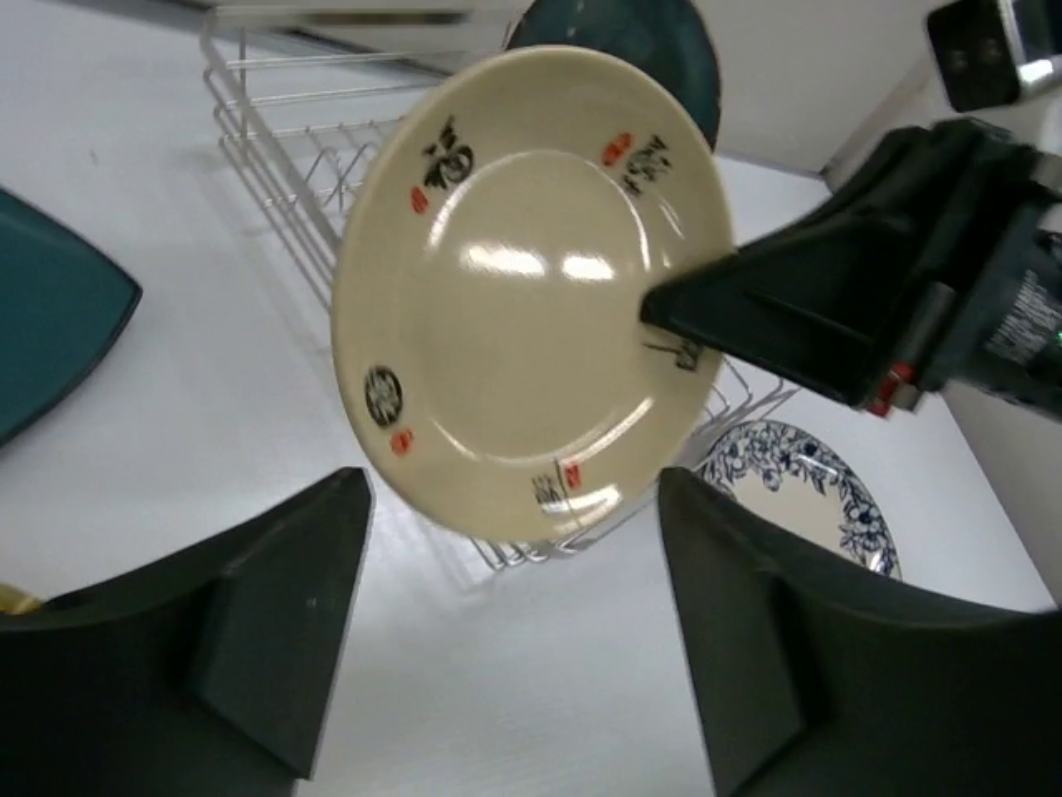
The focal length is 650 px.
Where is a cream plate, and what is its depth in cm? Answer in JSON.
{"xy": [548, 186], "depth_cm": 21.1}
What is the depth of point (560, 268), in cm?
22.3
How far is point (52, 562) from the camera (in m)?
0.321
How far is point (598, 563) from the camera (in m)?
0.461
